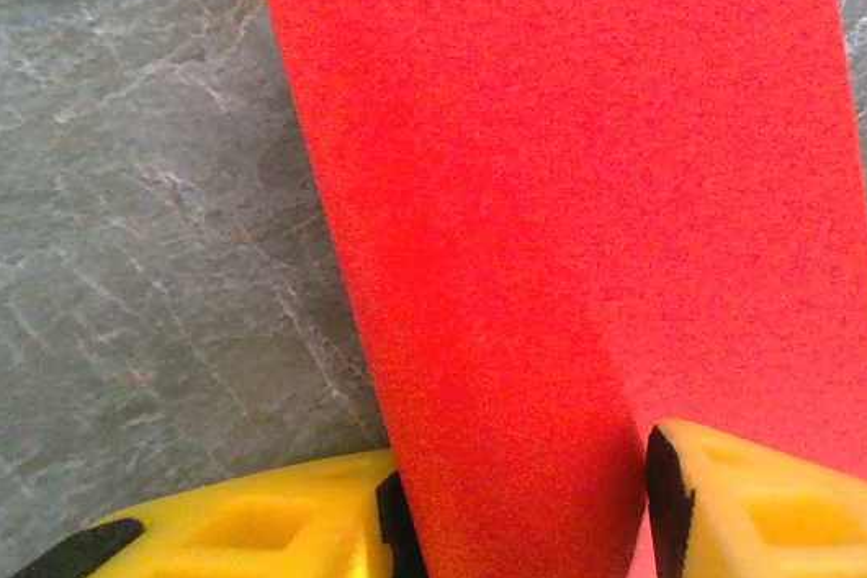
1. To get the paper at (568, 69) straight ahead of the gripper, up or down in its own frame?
up
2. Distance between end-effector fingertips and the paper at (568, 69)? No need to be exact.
0.06 m
